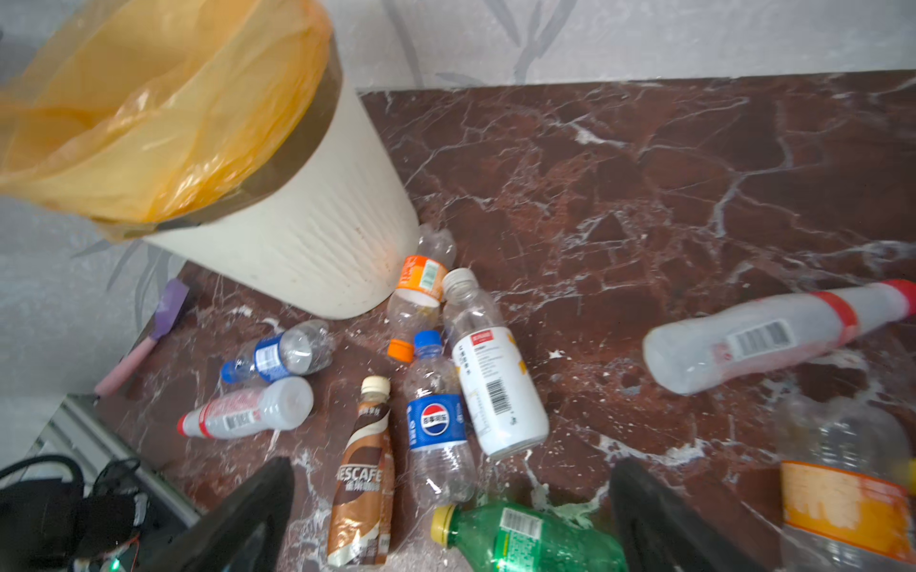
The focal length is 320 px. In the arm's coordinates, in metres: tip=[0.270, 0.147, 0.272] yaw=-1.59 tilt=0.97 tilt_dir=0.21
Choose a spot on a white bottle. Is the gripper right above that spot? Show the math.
White bottle: at (771, 332)
Where the gripper would land: (533, 467)
Gap right in the image ≈ 0.199 m
Gap up in the image ≈ 0.091 m
Image right, in the arm's axes = (cos(yaw), sin(yaw)) = (cos(-1.59), sin(-1.59)) = (-0.019, -1.000)
Image up, in the arm's axes = (-sin(yaw), cos(yaw)) = (1.000, -0.019)
Move = gap right · image right + gap up · image up = 0.199 · (-0.019, -1.000) + 0.091 · (1.000, -0.019) = (0.087, -0.201) m
Goal = tip + move = (0.270, 0.147) + (0.087, -0.201) = (0.357, -0.054) m
Distance to move = √(0.087² + (-0.201)²) = 0.219 m
Lined up (within 0.02 m)? 0.219 ≥ 0.02, so no
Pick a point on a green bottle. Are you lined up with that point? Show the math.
Green bottle: at (507, 539)
Where the gripper would land: (533, 467)
Gap right in the image ≈ -0.019 m
Gap up in the image ≈ -0.047 m
Image right, in the arm's axes = (cos(yaw), sin(yaw)) = (cos(-1.59), sin(-1.59)) = (-0.019, -1.000)
Image up, in the arm's axes = (-sin(yaw), cos(yaw)) = (1.000, -0.019)
Move = gap right · image right + gap up · image up = -0.019 · (-0.019, -1.000) + (-0.047) · (1.000, -0.019) = (-0.047, 0.020) m
Goal = tip + move = (0.270, 0.147) + (-0.047, 0.020) = (0.223, 0.167) m
Distance to move = √((-0.047)² + 0.020²) = 0.051 m
Lined up (within 0.02 m)? 0.051 ≥ 0.02, so no
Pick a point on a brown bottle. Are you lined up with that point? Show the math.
Brown bottle: at (364, 497)
Where the gripper would land: (533, 467)
Gap right in the image ≈ -0.154 m
Gap up in the image ≈ -0.025 m
Image right, in the arm's axes = (cos(yaw), sin(yaw)) = (cos(-1.59), sin(-1.59)) = (-0.019, -1.000)
Image up, in the arm's axes = (-sin(yaw), cos(yaw)) = (1.000, -0.019)
Move = gap right · image right + gap up · image up = -0.154 · (-0.019, -1.000) + (-0.025) · (1.000, -0.019) = (-0.022, 0.154) m
Goal = tip + move = (0.270, 0.147) + (-0.022, 0.154) = (0.248, 0.301) m
Distance to move = √((-0.022)² + 0.154²) = 0.156 m
Lined up (within 0.02 m)? 0.156 ≥ 0.02, so no
